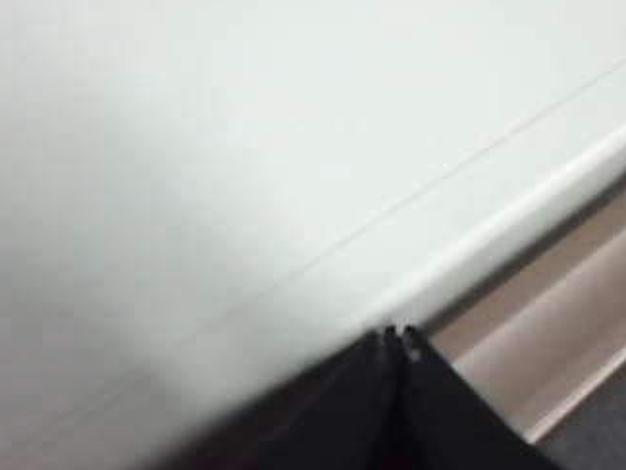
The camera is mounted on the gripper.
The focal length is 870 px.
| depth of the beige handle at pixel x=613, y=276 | 15.6cm |
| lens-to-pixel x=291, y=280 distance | 13.9cm |
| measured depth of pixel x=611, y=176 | 16.6cm |
